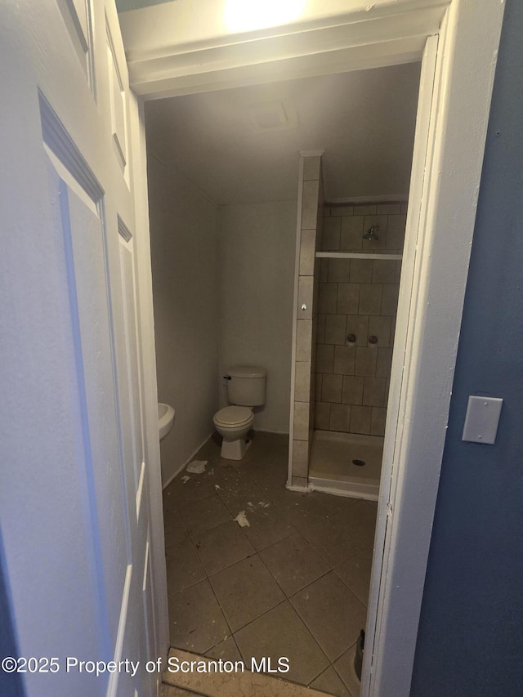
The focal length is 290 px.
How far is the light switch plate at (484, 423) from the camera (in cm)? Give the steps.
Edge pixels: (486, 396), (478, 444)
True span ~ 11.4 cm
Span in the image = sqrt((486 - 478)**2 + (444 - 396)**2) = 49 px
Distance from the camera = focal length * true span / span in the image = 290 * 11.4 / 49 = 67.5 cm
